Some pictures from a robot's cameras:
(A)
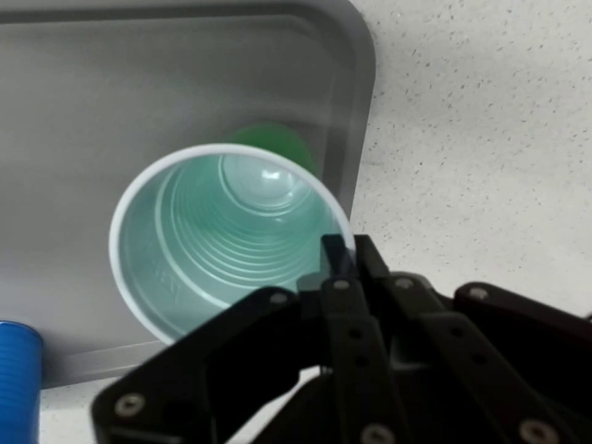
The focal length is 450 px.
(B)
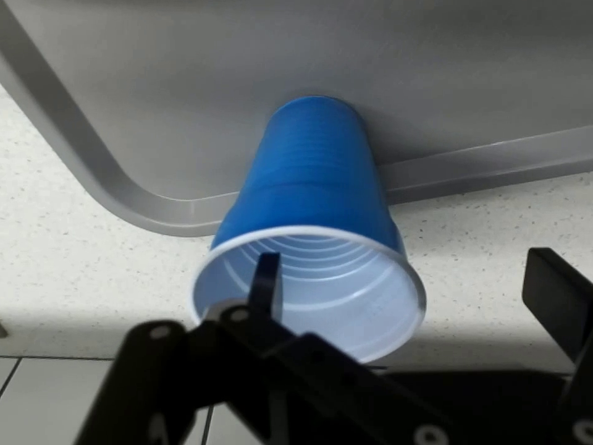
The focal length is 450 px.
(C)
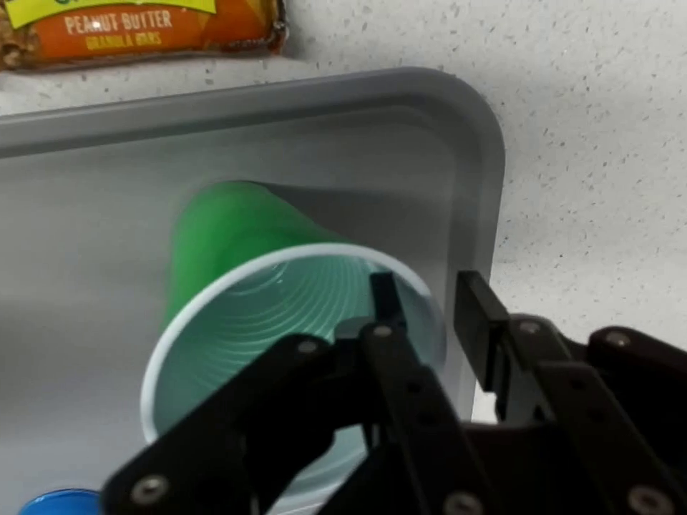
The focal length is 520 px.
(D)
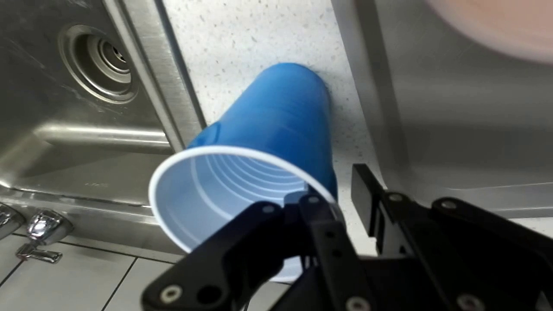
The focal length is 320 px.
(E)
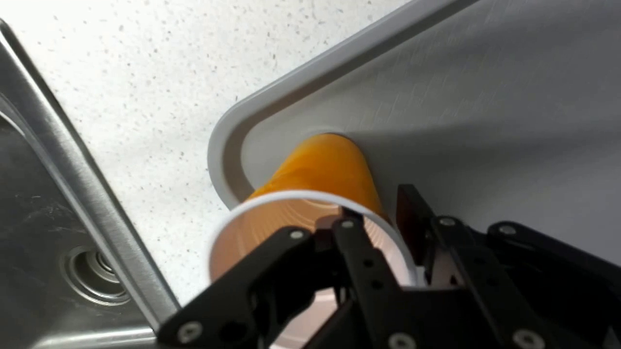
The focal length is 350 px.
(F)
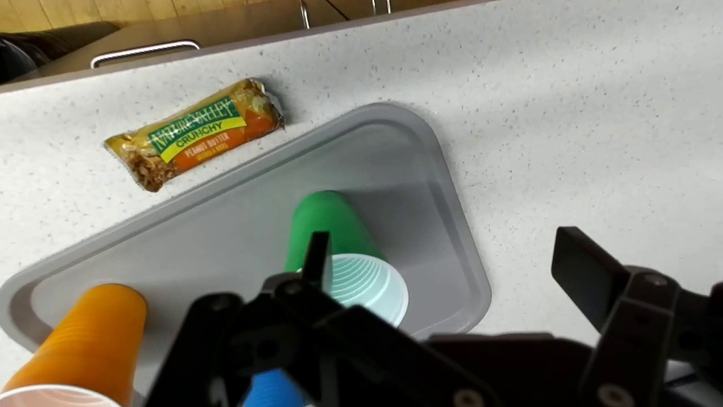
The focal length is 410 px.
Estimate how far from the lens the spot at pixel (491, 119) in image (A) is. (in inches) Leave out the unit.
13.4
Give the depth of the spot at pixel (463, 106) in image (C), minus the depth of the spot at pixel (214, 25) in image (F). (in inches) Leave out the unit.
-22.7
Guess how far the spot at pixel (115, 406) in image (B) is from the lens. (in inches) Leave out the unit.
3.4
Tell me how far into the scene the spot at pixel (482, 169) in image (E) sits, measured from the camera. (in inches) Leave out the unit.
9.8
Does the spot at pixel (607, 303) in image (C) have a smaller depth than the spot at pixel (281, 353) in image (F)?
No.
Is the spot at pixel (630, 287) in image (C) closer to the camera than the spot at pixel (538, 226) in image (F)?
Yes.
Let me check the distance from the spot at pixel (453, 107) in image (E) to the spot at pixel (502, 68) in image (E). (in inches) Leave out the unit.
1.4
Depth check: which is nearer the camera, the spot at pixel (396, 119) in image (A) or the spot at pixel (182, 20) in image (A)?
spot at pixel (182, 20) in image (A)
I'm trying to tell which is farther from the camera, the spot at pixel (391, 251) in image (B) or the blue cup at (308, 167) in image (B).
blue cup at (308, 167) in image (B)
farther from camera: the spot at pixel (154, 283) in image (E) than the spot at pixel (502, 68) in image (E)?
Yes.
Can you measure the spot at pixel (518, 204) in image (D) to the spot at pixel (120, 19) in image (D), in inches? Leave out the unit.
12.6
